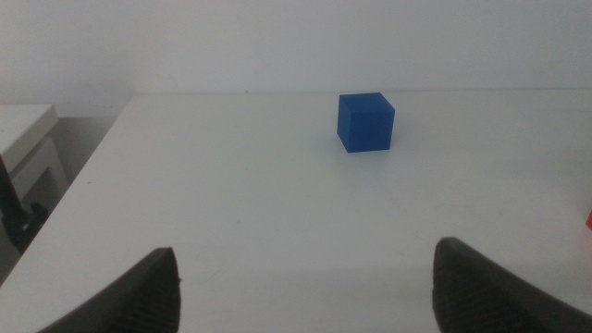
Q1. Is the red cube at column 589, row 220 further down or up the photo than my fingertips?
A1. up

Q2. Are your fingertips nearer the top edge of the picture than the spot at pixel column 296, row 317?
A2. yes

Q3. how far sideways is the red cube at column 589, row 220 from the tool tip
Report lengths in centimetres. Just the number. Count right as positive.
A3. 25.6

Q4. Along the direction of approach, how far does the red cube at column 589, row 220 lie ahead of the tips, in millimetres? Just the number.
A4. 229

